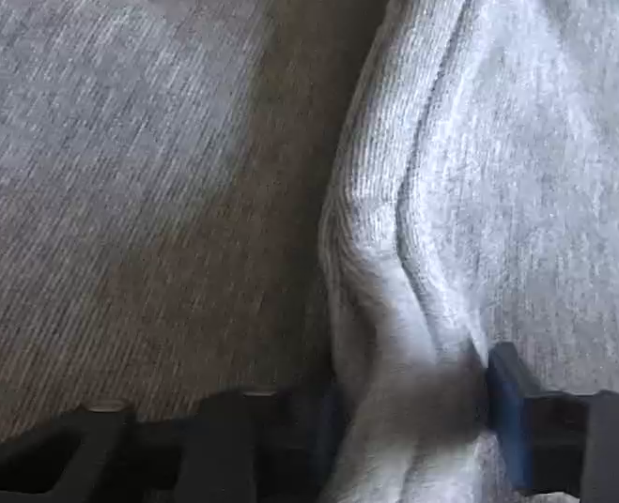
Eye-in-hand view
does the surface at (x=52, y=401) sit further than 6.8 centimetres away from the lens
Yes.
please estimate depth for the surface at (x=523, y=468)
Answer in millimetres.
Approx. 103 millimetres.
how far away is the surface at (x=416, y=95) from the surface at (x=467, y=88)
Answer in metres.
Approx. 0.019 metres.
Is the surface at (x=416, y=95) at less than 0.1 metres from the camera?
No.
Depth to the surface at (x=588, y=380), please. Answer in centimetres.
Approx. 15.9 centimetres.
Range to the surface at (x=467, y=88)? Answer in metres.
Approx. 0.165 metres.
